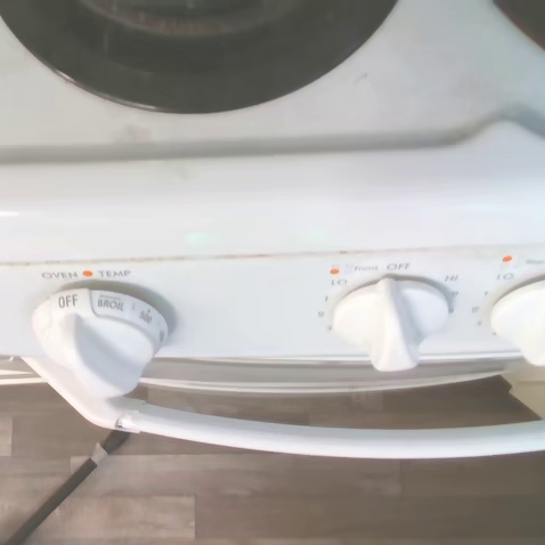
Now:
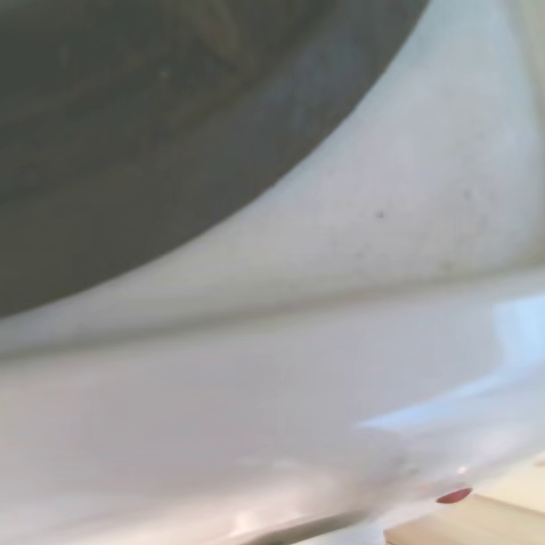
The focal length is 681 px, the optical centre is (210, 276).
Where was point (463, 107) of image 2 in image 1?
out of view
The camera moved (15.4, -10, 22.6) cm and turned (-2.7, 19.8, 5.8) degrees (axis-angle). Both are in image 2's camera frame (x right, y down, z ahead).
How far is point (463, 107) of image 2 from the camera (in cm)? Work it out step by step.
Match in image 1: out of view, so can't triangulate
Estimated depth ≈ 13.1 cm
